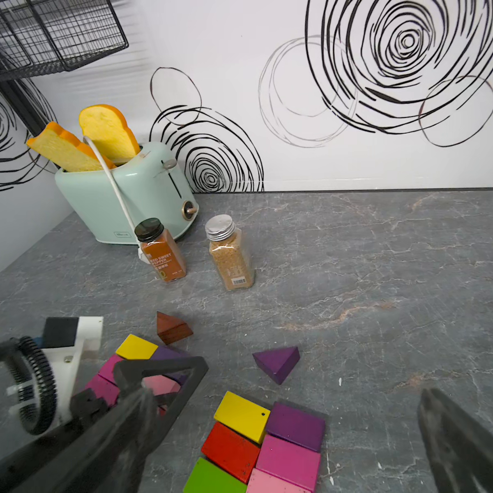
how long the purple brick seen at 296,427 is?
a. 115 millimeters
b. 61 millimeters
b
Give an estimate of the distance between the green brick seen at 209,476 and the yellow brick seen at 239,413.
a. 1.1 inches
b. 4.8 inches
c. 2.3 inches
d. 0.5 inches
c
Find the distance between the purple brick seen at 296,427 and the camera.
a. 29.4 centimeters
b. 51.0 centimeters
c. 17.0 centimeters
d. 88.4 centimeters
a
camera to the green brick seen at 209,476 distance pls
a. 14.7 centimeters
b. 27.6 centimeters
b
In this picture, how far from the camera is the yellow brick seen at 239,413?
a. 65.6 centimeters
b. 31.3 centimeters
b
